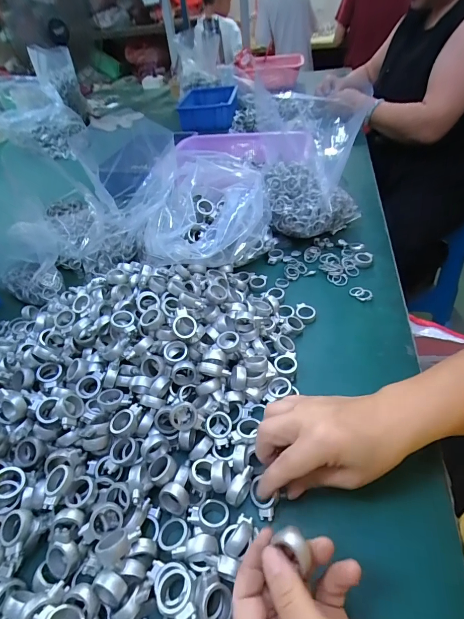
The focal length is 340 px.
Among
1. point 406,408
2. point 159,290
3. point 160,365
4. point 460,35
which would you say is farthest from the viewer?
point 460,35

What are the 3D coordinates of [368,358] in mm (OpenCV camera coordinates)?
(158, 57, 389)

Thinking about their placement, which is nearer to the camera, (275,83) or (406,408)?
(406,408)

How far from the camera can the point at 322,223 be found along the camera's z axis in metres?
0.520

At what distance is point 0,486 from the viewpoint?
11.67 inches

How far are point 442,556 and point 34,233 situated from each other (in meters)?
0.596

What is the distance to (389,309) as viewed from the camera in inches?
17.57

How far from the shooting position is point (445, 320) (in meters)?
1.237

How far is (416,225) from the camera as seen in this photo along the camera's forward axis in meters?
0.965

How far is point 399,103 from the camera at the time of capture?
75.2 centimetres

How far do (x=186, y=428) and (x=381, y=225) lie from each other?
1.551ft

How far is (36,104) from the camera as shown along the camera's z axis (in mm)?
992

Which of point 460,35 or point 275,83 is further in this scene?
point 275,83

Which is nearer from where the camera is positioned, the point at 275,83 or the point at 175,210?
the point at 175,210

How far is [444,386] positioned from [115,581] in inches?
11.72

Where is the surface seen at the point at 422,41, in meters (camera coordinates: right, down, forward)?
(0.395, -0.557, 0.696)

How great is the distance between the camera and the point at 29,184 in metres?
1.114

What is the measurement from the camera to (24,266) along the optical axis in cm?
54.9

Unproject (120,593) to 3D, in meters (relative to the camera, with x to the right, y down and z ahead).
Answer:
(-0.082, 0.206, 0.244)

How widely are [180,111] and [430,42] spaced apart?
0.672 metres

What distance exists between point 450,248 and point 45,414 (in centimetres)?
115.0

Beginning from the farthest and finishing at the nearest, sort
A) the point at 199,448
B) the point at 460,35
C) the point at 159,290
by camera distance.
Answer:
the point at 460,35
the point at 159,290
the point at 199,448

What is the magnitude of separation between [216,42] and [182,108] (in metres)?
0.731
